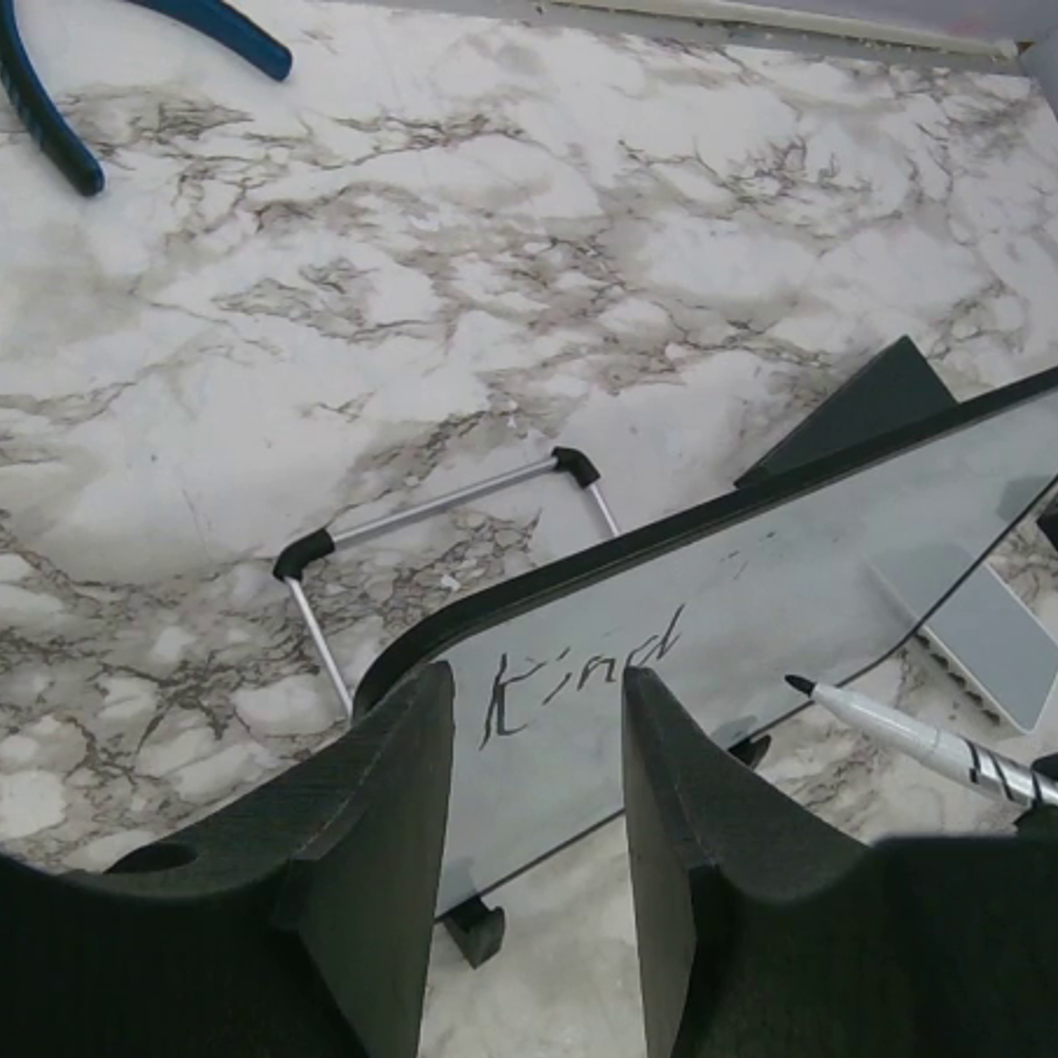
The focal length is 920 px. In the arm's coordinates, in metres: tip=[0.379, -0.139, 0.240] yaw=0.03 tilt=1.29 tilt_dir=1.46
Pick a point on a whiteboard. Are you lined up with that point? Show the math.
Whiteboard: at (748, 589)
Where the gripper would land, going straight down: (299, 829)
Offset right in the image ≈ 0.079 m
Offset up in the image ≈ 0.047 m
Image right, in the arm's axes = (cos(yaw), sin(yaw)) = (cos(0.03), sin(0.03)) = (1.000, 0.030)
Image up, in the arm's axes = (-sin(yaw), cos(yaw)) = (-0.030, 1.000)
Move = offset right × image right + offset up × image up = 0.079 × (1.000, 0.030) + 0.047 × (-0.030, 1.000) = (0.078, 0.049) m
Goal = tip + move = (0.379, -0.139) + (0.078, 0.049) = (0.457, -0.090) m
Length of the move = √(0.078² + 0.049²) = 0.092 m
Lined up (within 0.02 m)? 0.092 ≥ 0.02, so no
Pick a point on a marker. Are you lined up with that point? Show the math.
Marker: at (947, 753)
Where the gripper would land, going straight down: (299, 829)
Offset right in the image ≈ 0.107 m
Offset up in the image ≈ 0.001 m
Image right, in the arm's axes = (cos(yaw), sin(yaw)) = (cos(0.03), sin(0.03)) = (1.000, 0.030)
Image up, in the arm's axes = (-sin(yaw), cos(yaw)) = (-0.030, 1.000)
Move = offset right × image right + offset up × image up = 0.107 × (1.000, 0.030) + 0.001 × (-0.030, 1.000) = (0.107, 0.004) m
Goal = tip + move = (0.379, -0.139) + (0.107, 0.004) = (0.486, -0.135) m
Length of the move = √(0.107² + 0.004²) = 0.107 m
Lined up (within 0.02 m)? 0.107 ≥ 0.02, so no
